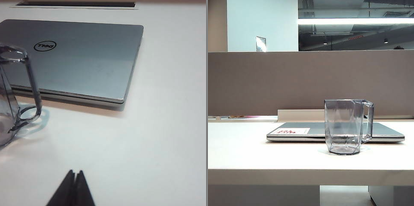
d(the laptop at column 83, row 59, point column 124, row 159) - 17 centimeters
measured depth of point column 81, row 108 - 25 centimeters
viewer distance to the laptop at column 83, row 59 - 30 centimeters
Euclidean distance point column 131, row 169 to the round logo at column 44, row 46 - 26 centimeters
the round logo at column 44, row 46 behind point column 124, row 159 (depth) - 15 centimeters
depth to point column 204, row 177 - 18 centimeters
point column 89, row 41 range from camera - 35 centimeters
